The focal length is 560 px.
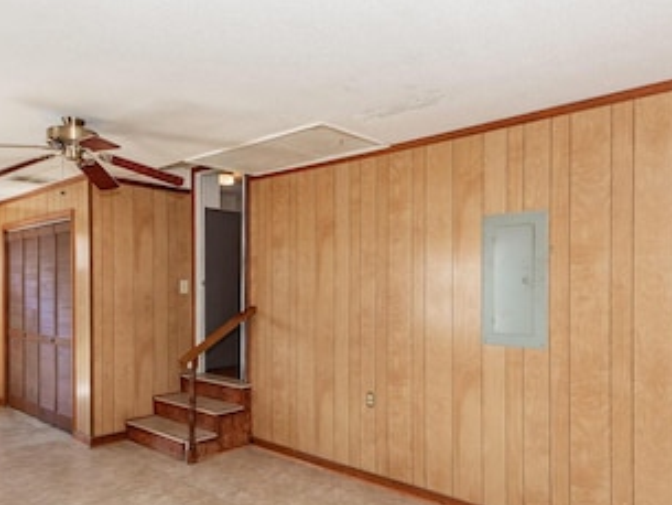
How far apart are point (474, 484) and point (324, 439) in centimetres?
136

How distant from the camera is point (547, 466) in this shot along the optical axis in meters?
3.16

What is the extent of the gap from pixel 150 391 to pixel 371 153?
3.13 metres

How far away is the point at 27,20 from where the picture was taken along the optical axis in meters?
2.33

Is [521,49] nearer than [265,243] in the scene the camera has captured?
Yes

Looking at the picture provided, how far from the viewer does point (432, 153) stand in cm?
392

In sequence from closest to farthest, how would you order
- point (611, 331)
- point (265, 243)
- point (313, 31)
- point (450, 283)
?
point (313, 31), point (611, 331), point (450, 283), point (265, 243)

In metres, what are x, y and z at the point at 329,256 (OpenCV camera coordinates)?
(-0.06, 0.06, 4.51)

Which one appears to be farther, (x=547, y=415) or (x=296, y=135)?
(x=296, y=135)

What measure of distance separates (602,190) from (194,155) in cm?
296

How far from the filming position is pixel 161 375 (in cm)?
544

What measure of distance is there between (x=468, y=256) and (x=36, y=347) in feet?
15.7

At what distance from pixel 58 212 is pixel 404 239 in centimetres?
360

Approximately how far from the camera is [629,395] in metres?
2.93

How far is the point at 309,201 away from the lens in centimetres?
471

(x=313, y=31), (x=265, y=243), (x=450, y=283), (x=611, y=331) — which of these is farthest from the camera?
(x=265, y=243)

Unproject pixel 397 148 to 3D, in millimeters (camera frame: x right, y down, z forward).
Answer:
(436, -707, 4123)

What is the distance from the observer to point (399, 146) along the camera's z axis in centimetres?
411

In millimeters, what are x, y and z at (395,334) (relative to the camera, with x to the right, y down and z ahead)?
(431, 616, 4043)

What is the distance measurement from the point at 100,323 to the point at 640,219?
4369 mm

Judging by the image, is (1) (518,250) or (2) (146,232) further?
(2) (146,232)

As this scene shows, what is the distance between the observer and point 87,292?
5057 mm

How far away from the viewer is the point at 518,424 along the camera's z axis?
332 centimetres
